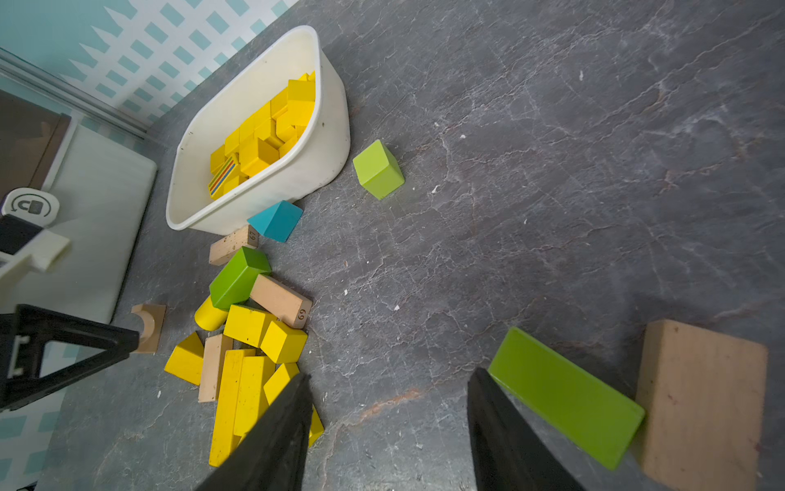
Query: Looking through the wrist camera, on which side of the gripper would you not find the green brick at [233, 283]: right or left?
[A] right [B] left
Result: A
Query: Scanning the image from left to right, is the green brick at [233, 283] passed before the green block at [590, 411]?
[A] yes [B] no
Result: A
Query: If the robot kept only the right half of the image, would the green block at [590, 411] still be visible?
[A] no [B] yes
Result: B
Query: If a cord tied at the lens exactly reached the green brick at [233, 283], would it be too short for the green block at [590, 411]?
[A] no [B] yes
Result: A
